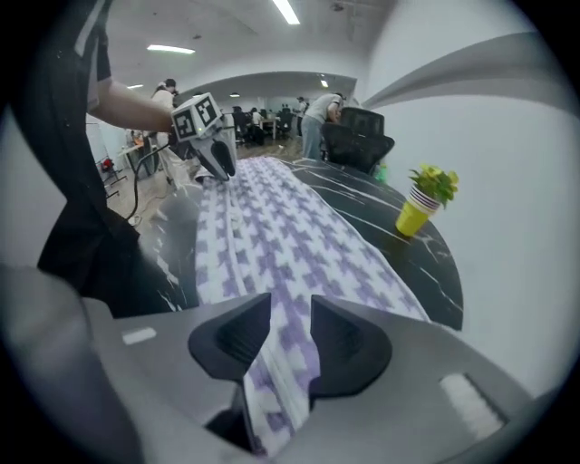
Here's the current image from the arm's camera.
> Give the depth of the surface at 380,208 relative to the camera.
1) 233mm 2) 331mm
2)
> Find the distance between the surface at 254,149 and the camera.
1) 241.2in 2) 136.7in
2)
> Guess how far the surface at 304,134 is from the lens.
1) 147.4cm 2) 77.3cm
1)
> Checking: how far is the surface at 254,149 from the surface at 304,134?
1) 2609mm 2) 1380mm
1)
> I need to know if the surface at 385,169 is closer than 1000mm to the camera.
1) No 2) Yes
2)
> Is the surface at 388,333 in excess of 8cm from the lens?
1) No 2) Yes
1)
